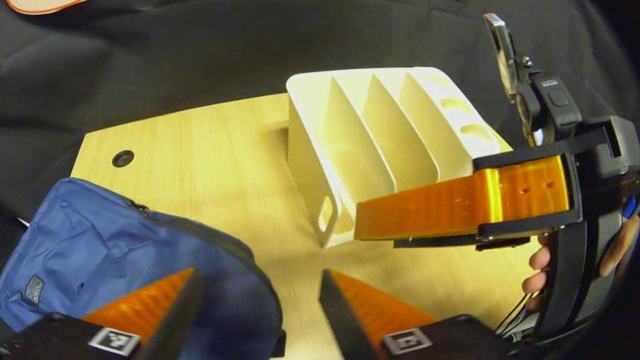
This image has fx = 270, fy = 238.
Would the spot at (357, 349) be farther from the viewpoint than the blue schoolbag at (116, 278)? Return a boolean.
False

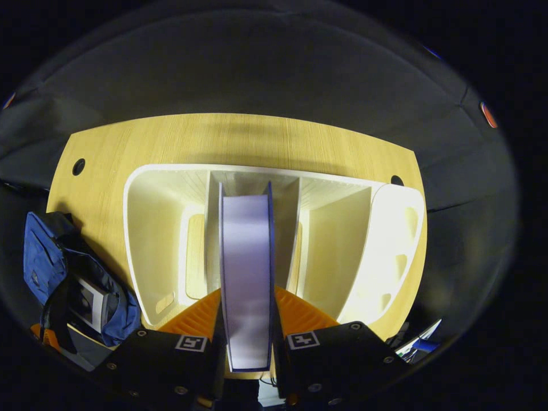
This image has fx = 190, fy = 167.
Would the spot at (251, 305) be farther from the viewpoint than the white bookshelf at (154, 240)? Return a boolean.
False

